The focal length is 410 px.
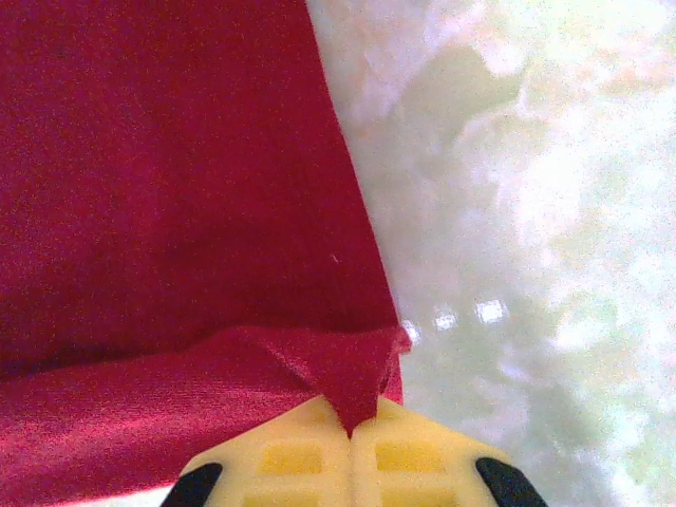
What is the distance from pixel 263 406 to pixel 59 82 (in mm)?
137

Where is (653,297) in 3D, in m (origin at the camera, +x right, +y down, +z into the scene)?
(0.123, 0.017, 0.160)

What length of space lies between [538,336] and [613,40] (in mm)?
109

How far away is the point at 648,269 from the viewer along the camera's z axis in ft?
0.515

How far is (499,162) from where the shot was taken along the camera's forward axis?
0.146 meters

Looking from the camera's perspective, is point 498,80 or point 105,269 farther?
point 105,269

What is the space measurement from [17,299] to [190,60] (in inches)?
4.60

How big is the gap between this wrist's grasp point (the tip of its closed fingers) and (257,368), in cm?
7.3

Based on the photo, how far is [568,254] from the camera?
0.512ft

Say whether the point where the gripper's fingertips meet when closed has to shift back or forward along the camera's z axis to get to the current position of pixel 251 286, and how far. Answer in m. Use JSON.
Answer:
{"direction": "forward", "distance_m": 0.067}

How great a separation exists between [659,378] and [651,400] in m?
0.011

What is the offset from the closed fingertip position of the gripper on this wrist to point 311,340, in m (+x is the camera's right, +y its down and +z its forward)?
(-0.013, -0.005, 0.059)

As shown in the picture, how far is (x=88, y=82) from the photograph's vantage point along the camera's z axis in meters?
0.141

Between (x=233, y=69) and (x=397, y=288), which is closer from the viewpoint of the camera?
(x=233, y=69)

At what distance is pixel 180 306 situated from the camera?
0.163 meters

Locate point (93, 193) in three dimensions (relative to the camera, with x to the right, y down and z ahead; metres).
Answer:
(-0.092, -0.022, 0.151)

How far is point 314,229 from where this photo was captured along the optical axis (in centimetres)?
15.4

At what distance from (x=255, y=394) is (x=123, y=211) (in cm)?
8.5

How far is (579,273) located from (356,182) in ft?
0.306

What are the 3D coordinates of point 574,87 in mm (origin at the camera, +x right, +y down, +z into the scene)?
(79, -57, 138)

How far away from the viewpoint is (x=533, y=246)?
0.510 ft

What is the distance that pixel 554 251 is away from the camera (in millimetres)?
156

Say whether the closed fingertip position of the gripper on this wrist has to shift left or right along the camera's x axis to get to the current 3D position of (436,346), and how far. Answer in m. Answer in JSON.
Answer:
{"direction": "right", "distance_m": 0.038}

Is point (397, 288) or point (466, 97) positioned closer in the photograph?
point (466, 97)

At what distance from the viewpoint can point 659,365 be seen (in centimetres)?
16.9
